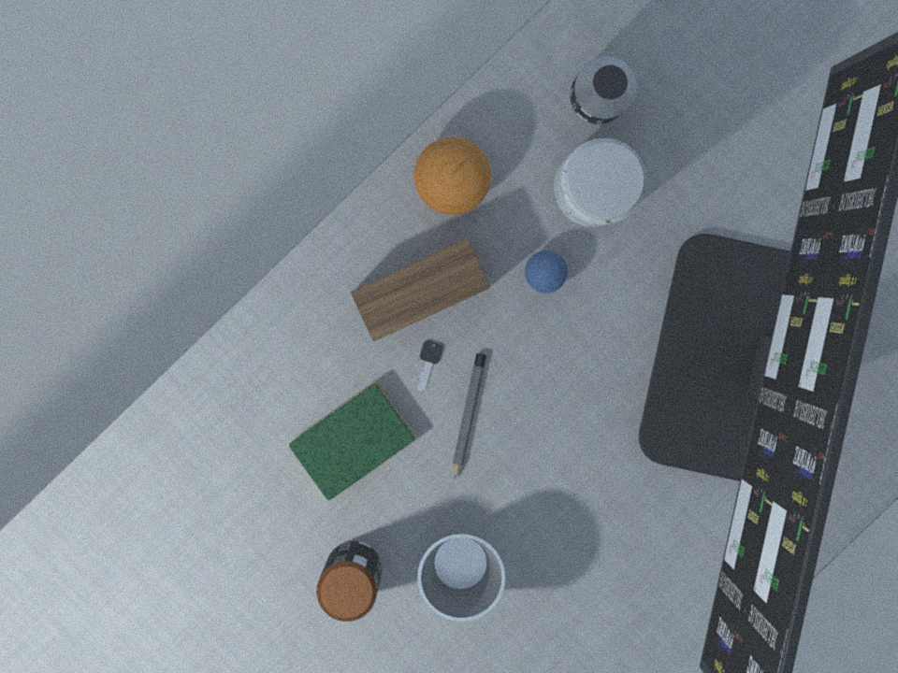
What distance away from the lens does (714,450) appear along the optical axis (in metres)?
1.786

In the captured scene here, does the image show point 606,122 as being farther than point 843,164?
Yes

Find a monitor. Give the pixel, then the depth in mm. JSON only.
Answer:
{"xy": [783, 369], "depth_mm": 1576}

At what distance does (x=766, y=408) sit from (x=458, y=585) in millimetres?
360

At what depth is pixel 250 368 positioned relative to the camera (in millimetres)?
1793

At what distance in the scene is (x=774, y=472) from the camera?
59.76 inches

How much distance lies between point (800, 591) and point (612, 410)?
18.70 inches

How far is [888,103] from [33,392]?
1477 millimetres

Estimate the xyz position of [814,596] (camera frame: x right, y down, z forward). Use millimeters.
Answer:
(489, 349, 2566)

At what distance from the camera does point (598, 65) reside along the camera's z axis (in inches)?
65.92

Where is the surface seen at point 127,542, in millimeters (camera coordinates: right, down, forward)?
(-302, 194, 1798)

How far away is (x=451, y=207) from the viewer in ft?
5.691

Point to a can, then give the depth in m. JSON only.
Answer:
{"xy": [349, 581], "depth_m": 1.665}

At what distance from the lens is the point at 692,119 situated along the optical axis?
1.785 m

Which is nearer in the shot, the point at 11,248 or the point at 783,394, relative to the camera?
the point at 783,394

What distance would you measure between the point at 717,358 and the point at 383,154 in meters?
0.874

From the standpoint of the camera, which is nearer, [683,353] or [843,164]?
[843,164]

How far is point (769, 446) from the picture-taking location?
5.135ft

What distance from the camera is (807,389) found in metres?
1.459
